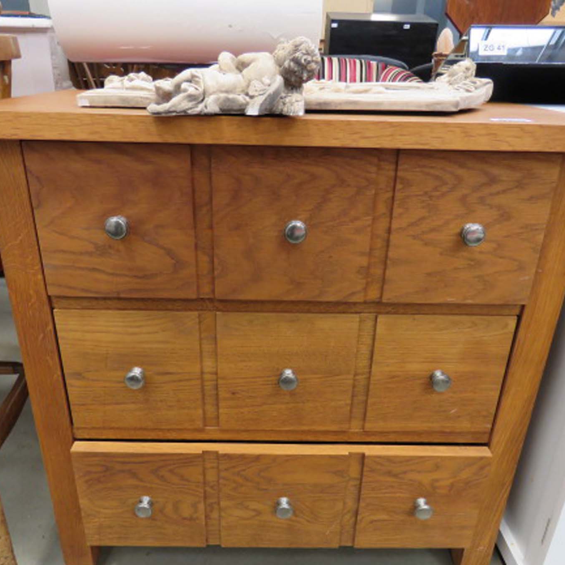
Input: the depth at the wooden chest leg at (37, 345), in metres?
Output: 0.923 metres
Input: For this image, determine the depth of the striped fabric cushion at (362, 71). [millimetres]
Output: 1321 millimetres
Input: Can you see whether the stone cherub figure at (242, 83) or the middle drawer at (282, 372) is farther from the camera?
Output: the middle drawer
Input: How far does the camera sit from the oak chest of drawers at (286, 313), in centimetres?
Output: 91.0 centimetres
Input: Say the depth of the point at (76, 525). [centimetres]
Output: 108.2 centimetres
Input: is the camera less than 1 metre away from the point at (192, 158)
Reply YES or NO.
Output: YES
